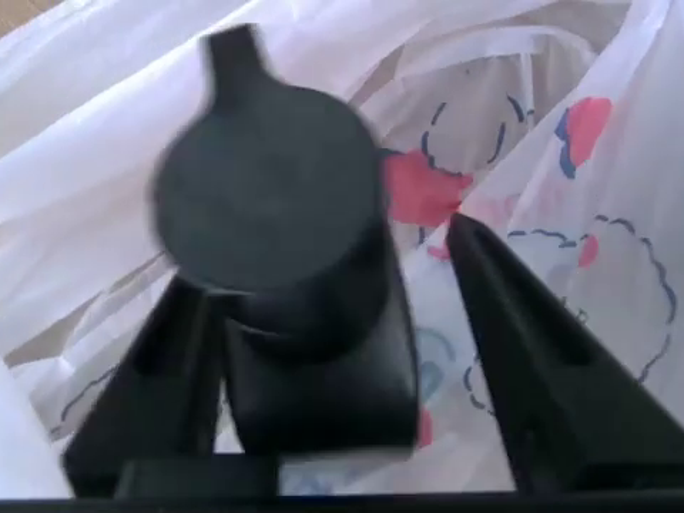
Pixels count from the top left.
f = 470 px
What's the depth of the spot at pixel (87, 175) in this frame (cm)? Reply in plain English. The distance from the camera to the spot at pixel (87, 175) is 15.7 cm.
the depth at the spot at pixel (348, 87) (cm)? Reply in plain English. The spot at pixel (348, 87) appears at a camera distance of 19.0 cm.
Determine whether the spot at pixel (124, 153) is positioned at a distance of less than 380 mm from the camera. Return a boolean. True
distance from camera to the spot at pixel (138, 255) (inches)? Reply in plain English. The distance from the camera to the spot at pixel (138, 255) is 6.6 in.
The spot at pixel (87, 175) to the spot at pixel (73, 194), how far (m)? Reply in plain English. Straight-line distance, the spot at pixel (87, 175) to the spot at pixel (73, 194): 0.008 m.
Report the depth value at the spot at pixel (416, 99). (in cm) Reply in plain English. The spot at pixel (416, 99) lies at roughly 19.1 cm from the camera.
